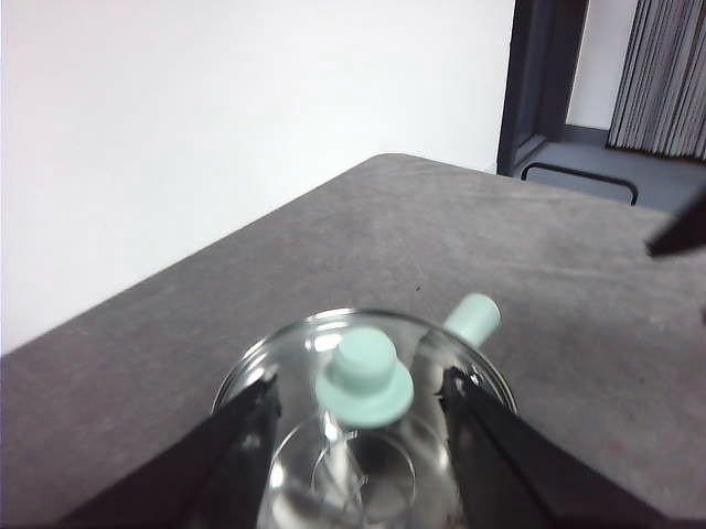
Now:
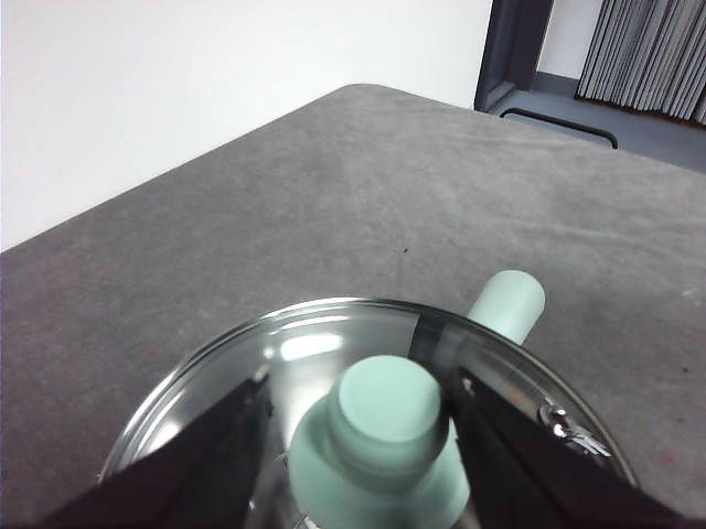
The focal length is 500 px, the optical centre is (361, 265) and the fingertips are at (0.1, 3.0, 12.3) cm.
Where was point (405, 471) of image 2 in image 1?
[373, 381]
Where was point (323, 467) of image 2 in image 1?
[334, 386]
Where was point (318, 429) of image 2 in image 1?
[331, 370]
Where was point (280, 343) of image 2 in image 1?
[315, 339]
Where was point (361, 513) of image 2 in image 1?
[353, 406]
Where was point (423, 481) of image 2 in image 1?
[385, 391]
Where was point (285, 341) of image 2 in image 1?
[317, 338]
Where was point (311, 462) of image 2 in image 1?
[328, 384]
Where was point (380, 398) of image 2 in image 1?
[362, 348]
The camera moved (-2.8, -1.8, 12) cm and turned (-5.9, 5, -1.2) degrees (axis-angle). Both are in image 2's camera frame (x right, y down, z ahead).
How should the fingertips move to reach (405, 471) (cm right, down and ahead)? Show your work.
Same point in image 1: (373, 381)
Lens distortion: small
Without the rotation = (373, 381) rotated by (5.9, -5, 1.2) degrees = (328, 328)
Shift in y = 328 - 471 = -143 px
Pixels from centre = 328 - 265 = 63 px
Depth = (focal length * move down - pixels from centre * move ahead) / shift = (500 * (-1.8) - 63 * 12) / (-143) = (-900 - 756) / (-143) = -1656 / (-143) = 11.6 cm
Right of the camera = (x - centre x) * depth / focal length = (405 - 361) * 11.6 / 500 = 1.0 cm
Down from the camera = (y - centre y) * depth / focal length = (471 - 265) * 11.6 / 500 = 4.8 cm
From the fingertips = (right, down, depth) - fingertips = (1.0, 4.8, 11.6) - (0.1, 3.0, 12.3) = (0.9, 1.8, -0.7) cm
Would closing now pinch that exact spot? maybe
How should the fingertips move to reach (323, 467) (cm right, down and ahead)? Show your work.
Same point in image 1: (334, 386)
Lens distortion: small
Without the rotation = (334, 386) rotated by (5.9, -5, 1.2) degrees = (289, 332)
Shift in y = 332 - 467 = -135 px
Pixels from centre = 332 - 265 = 67 px
Depth = (focal length * move down - pixels from centre * move ahead) / shift = (500 * (-1.8) - 67 * 12) / (-135) = (-900 - 804) / (-135) = -1704 / (-135) = 12.6 cm
Right of the camera = (x - centre x) * depth / focal length = (323 - 361) * 12.6 / 500 = -1.0 cm
Down from the camera = (y - centre y) * depth / focal length = (467 - 265) * 12.6 / 500 = 5.1 cm
From the fingertips = (right, down, depth) - fingertips = (-1.0, 5.1, 12.6) - (0.1, 3.0, 12.3) = (-1.1, 2.1, 0.3) cm
Would closing now pinch that exact spot? no
